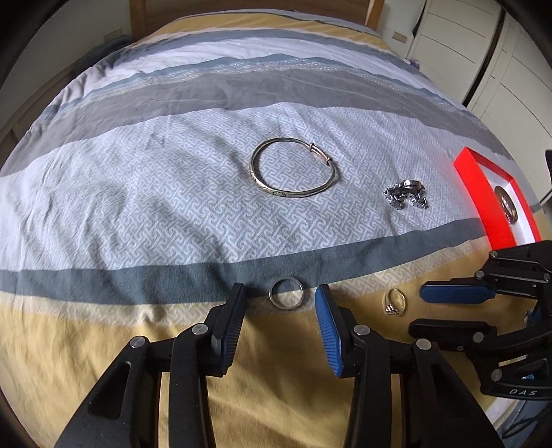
For this image, determine the depth of point (x=246, y=283). I need it in millimeters.
117mm
Point (x=342, y=288) is how far from point (x=278, y=343)? I need it in millimeters.
51mm
What depth does the camera see point (x=219, y=135) at? I need it in millimeters.
176mm
